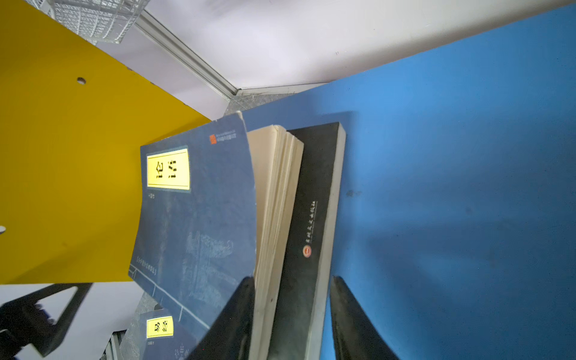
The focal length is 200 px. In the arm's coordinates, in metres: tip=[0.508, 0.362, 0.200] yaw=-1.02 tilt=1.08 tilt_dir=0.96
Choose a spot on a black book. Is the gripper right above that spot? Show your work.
Black book: pixel (302, 294)
Where the gripper would land: (314, 288)
Gap right in the image: about -0.008 m
Gap up in the image: about -0.003 m
Image right, in the arm's axes = (cos(yaw), sin(yaw)) = (cos(-1.02), sin(-1.02)) = (0.523, -0.852)
Image up, in the arm's axes = (-sin(yaw), cos(yaw)) = (0.852, 0.523)
Move = gap right * image right + gap up * image up = -0.008 * (0.523, -0.852) + (-0.003) * (0.852, 0.523) = (-0.007, 0.005) m
Target = tip + move = (0.508, 0.362) + (-0.007, 0.005) = (0.501, 0.367) m
Length of the move = sqrt((-0.007)^2 + 0.005^2) = 0.009 m
Lined up (within 0.02 m)? 0.009 < 0.02, so yes
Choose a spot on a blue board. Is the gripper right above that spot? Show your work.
Blue board: pixel (454, 256)
Where the gripper would land: (314, 288)
Gap right in the image: about 0.067 m
Gap up in the image: about 0.012 m
Image right, in the arm's axes = (cos(yaw), sin(yaw)) = (cos(-1.02), sin(-1.02)) = (0.523, -0.852)
Image up, in the arm's axes = (-sin(yaw), cos(yaw)) = (0.852, 0.523)
Move = gap right * image right + gap up * image up = 0.067 * (0.523, -0.852) + 0.012 * (0.852, 0.523) = (0.045, -0.051) m
Target = tip + move = (0.508, 0.362) + (0.045, -0.051) = (0.553, 0.311) m
Length of the move = sqrt(0.045^2 + (-0.051)^2) = 0.068 m
Lined up (within 0.02 m)? 0.068 >= 0.02, so no
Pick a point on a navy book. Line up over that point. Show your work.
Navy book: pixel (193, 260)
Where the gripper would land: (314, 288)
Gap right in the image: about -0.084 m
Gap up in the image: about 0.016 m
Image right, in the arm's axes = (cos(yaw), sin(yaw)) = (cos(-1.02), sin(-1.02)) = (0.523, -0.852)
Image up, in the arm's axes = (-sin(yaw), cos(yaw)) = (0.852, 0.523)
Move = gap right * image right + gap up * image up = -0.084 * (0.523, -0.852) + 0.016 * (0.852, 0.523) = (-0.030, 0.080) m
Target = tip + move = (0.508, 0.362) + (-0.030, 0.080) = (0.478, 0.442) m
Length of the move = sqrt((-0.030)^2 + 0.080^2) = 0.085 m
Lined up before the move (within 0.02 m)? 0.085 >= 0.02, so no
